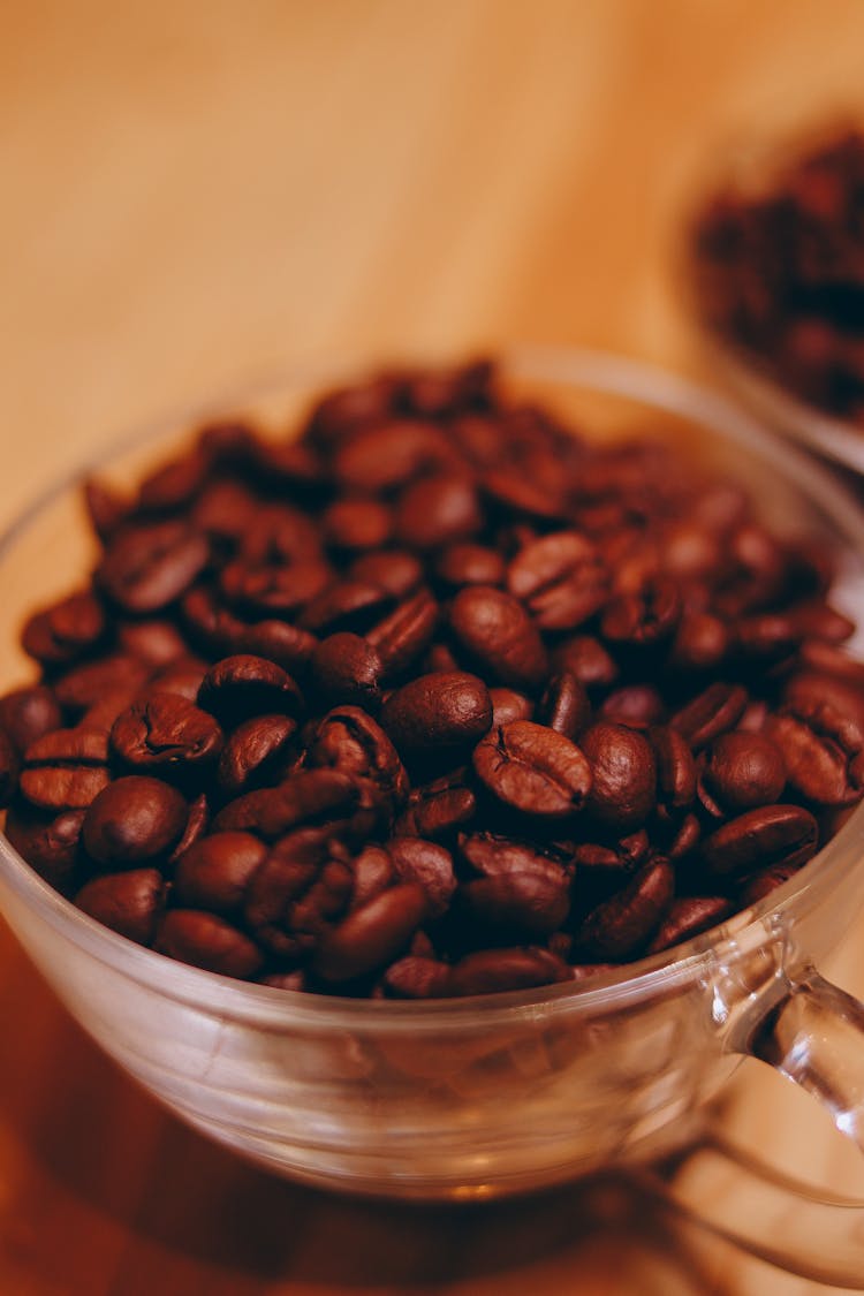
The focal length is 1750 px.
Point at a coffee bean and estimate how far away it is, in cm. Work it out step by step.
Location: (760, 841)
Opposite edges: (700, 858), (818, 826)
Size in the image = sqrt((818 - 700)^2 + (858 - 826)^2) = 122 px
True size ≈ 1.1 cm
Depth = focal length * true size / size in the image = 1750 * 1.1 / 122 = 15.8 cm
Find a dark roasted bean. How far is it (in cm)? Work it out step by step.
Location: (533, 770)
Opposite edges: (478, 744), (586, 796)
Size in the image = sqrt((586 - 478)^2 + (796 - 744)^2) = 120 px
True size ≈ 1.0 cm
Depth = focal length * true size / size in the image = 1750 * 1.0 / 120 = 14.6 cm
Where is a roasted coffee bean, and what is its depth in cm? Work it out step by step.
Location: (290, 804)
Opposite edges: (212, 825), (357, 788)
Size in the image = sqrt((357 - 212)^2 + (825 - 788)^2) = 150 px
True size ≈ 1.3 cm
Depth = focal length * true size / size in the image = 1750 * 1.3 / 150 = 15.2 cm
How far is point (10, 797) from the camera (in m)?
0.164
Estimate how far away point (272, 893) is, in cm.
14.4
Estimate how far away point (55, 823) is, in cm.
15.8
